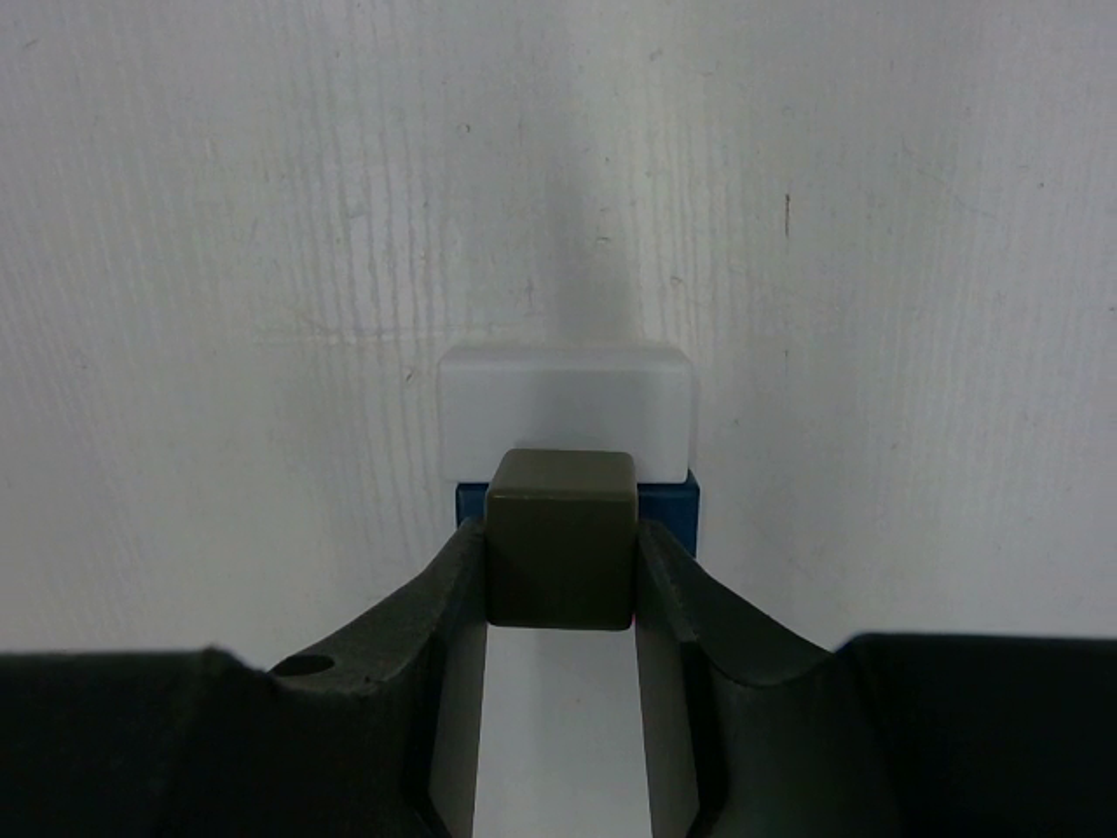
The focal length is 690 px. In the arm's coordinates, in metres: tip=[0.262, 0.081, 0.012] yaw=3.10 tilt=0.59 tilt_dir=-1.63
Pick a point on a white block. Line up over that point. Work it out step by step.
White block: at (507, 397)
Where the gripper would land: (566, 512)
Error right in the picture ≈ -0.013 m
Error up in the picture ≈ 0.021 m
Picture right, in the arm's axes = (cos(yaw), sin(yaw)) = (cos(3.10), sin(3.10)) = (-0.999, 0.042)
Picture up, in the arm's axes = (-sin(yaw), cos(yaw)) = (-0.042, -0.999)
Move = error right × picture right + error up × picture up = -0.013 × (-0.999, 0.042) + 0.021 × (-0.042, -0.999) = (0.012, -0.022) m
Goal = tip + move = (0.262, 0.081) + (0.012, -0.022) = (0.274, 0.059) m
Length of the move = √(0.012² + (-0.022)²) = 0.025 m
Already lined up (within 0.02 m)? 0.025 ≥ 0.02, so no
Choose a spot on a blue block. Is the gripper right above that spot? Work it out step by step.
Blue block: at (669, 505)
Where the gripper would land: (566, 512)
Error right in the picture ≈ 0.025 m
Error up in the picture ≈ -0.005 m
Picture right, in the arm's axes = (cos(yaw), sin(yaw)) = (cos(3.10), sin(3.10)) = (-0.999, 0.042)
Picture up, in the arm's axes = (-sin(yaw), cos(yaw)) = (-0.042, -0.999)
Move = error right × picture right + error up × picture up = 0.025 × (-0.999, 0.042) + (-0.005) × (-0.042, -0.999) = (-0.025, 0.006) m
Goal = tip + move = (0.262, 0.081) + (-0.025, 0.006) = (0.237, 0.087) m
Length of the move = √((-0.025)² + 0.006²) = 0.026 m
Lined up (within 0.02 m)? 0.026 ≥ 0.02, so no
